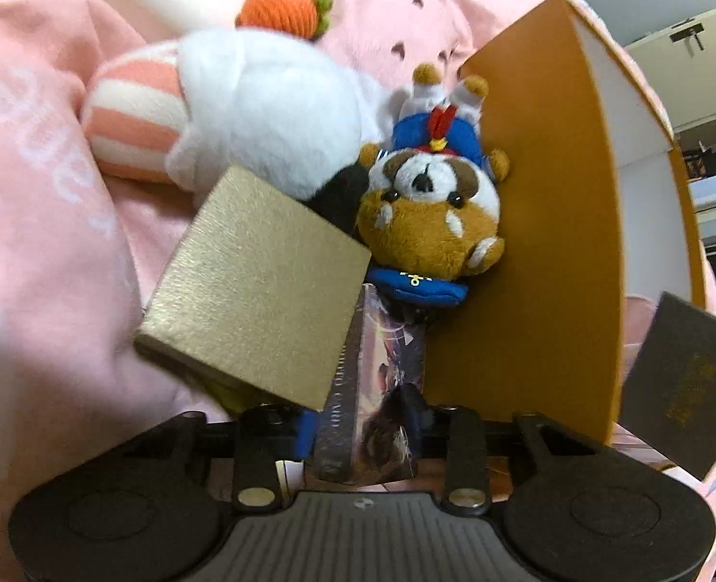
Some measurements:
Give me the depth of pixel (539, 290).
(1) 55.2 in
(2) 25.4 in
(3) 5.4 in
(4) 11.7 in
(3)
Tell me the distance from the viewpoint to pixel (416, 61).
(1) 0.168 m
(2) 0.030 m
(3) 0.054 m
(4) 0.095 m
(1)
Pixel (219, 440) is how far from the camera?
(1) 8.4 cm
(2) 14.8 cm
(1)
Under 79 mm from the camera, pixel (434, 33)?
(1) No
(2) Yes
(1)
